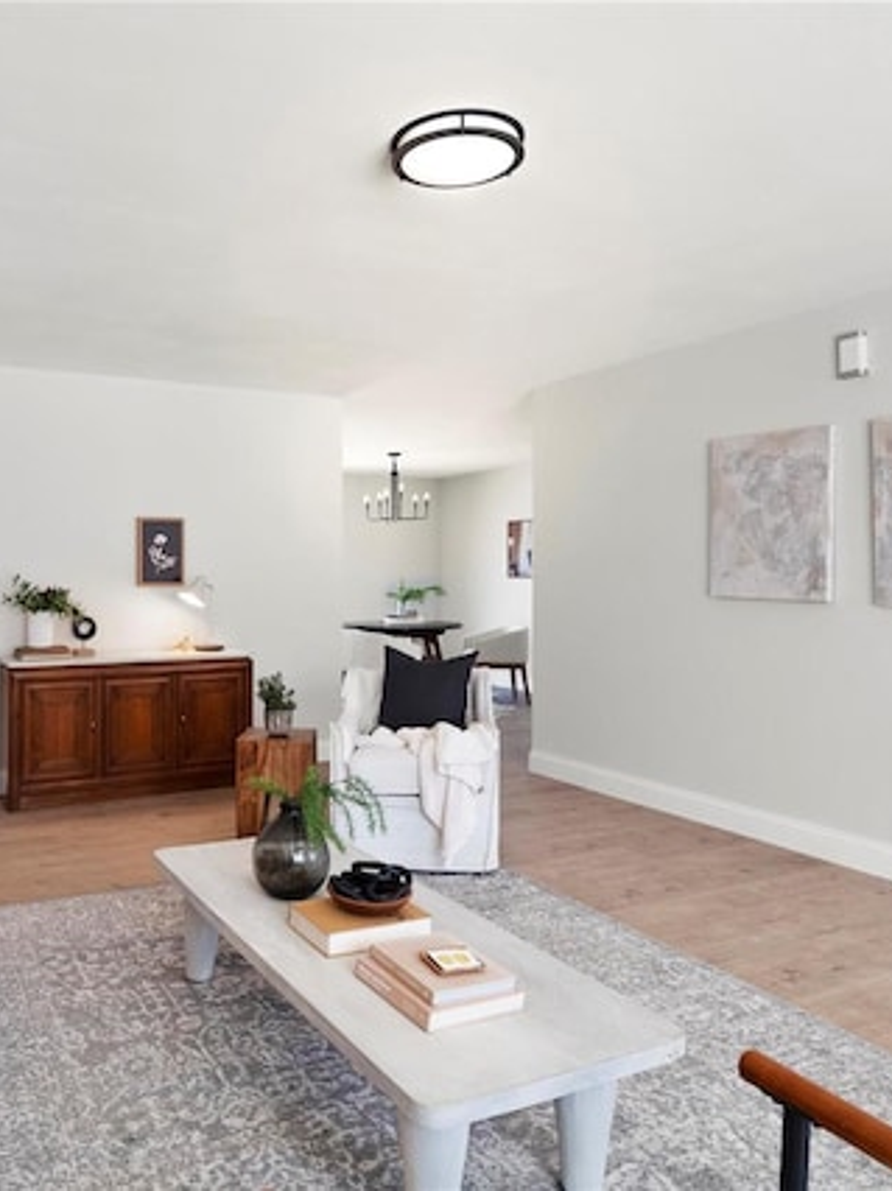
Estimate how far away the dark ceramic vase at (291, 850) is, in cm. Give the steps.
Edges: (291, 799), (291, 902)
Real size ~ 26.6 cm
Size in pixels = 902 - 799 = 103 px
Focal length ~ 940 px
Distance = focal length * real size / size in pixels = 940 * 26.6 / 103 = 242.8 cm
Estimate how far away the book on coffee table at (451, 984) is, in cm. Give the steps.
Edges: (367, 951), (517, 984)
Real size ~ 30.2 cm
Size in pixels = sqrt((517 - 367)**2 + (984 - 951)**2) = 154 px
Distance = focal length * real size / size in pixels = 940 * 30.2 / 154 = 184.3 cm
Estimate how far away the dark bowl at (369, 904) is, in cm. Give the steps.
Edges: (329, 899), (413, 905)
Real size ~ 19.6 cm
Size in pixels = sqrt((413 - 329)**2 + (905 - 899)**2) = 84 px
Distance = focal length * real size / size in pixels = 940 * 19.6 / 84 = 219.3 cm
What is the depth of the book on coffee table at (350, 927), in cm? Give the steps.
Edges: (287, 919), (431, 932)
Real size ~ 33.2 cm
Size in pixels = sqrt((431 - 287)**2 + (932 - 919)**2) = 145 px
Distance = focal length * real size / size in pixels = 940 * 33.2 / 145 = 215.2 cm
